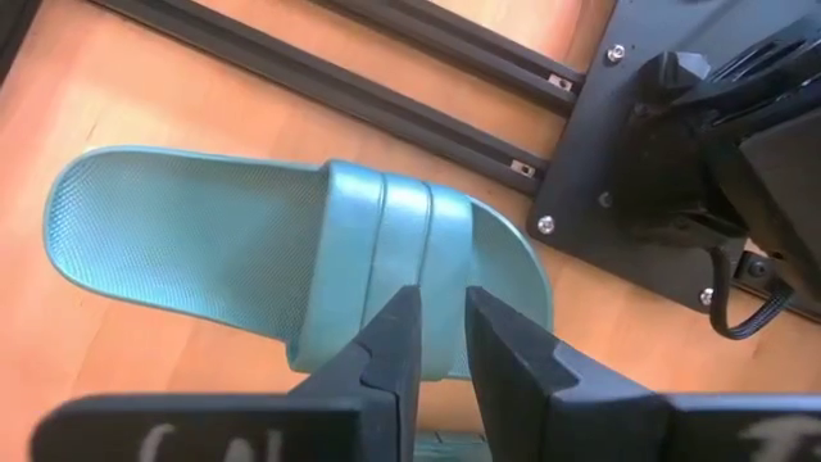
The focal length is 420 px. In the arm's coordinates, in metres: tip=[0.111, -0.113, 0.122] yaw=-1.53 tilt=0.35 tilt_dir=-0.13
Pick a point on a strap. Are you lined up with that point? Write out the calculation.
Strap: pixel (404, 250)
Spot straight below the gripper: (419, 266)
Offset right in the picture ≈ -0.007 m
Offset up in the picture ≈ 0.007 m
Picture right, in the arm's axes = (cos(yaw), sin(yaw)) = (cos(-1.53), sin(-1.53)) = (0.041, -0.999)
Picture up, in the arm's axes = (-sin(yaw), cos(yaw)) = (0.999, 0.041)
Move = offset right × picture right + offset up × picture up = -0.007 × (0.041, -0.999) + 0.007 × (0.999, 0.041) = (0.007, 0.007) m
Goal = tip + move = (0.111, -0.113) + (0.007, 0.007) = (0.118, -0.106) m
Length of the move = √(0.007² + 0.007²) = 0.010 m
Lined up (within 0.02 m)? 0.010 < 0.02, so yes
